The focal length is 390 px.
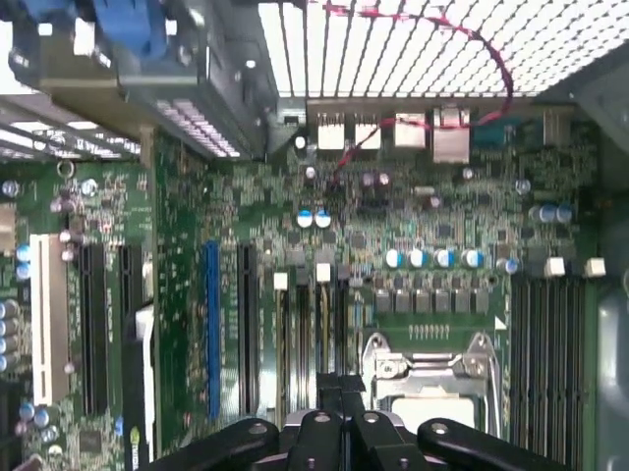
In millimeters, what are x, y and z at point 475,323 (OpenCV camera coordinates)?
(87, 44, 207)

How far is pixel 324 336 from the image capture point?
0.670 ft

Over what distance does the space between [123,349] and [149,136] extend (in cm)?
7.6

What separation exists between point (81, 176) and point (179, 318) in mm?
108

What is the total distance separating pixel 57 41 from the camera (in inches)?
3.76

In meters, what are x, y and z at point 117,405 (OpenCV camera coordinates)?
(-0.105, 0.089, 0.208)

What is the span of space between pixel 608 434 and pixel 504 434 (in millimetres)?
52

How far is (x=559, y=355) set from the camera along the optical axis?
0.668 ft

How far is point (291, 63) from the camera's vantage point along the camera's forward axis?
13.1 cm

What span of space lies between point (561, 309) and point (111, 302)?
0.782 ft

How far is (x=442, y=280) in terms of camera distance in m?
0.206

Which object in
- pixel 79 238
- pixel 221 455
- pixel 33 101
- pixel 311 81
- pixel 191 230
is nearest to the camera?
pixel 221 455

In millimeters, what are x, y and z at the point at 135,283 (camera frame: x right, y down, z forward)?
(-91, 22, 200)

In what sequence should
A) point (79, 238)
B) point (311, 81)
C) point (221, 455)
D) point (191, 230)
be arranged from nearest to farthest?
point (221, 455) → point (311, 81) → point (191, 230) → point (79, 238)

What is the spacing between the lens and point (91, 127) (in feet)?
0.465

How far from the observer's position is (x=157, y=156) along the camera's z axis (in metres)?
0.137

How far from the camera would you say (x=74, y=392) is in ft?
0.681

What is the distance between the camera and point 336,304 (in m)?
0.204

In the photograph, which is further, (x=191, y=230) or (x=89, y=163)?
(x=89, y=163)

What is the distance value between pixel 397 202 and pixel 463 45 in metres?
0.096

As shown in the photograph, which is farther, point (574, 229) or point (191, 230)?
point (574, 229)

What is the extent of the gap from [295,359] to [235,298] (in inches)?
1.78

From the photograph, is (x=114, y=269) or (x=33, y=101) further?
(x=114, y=269)
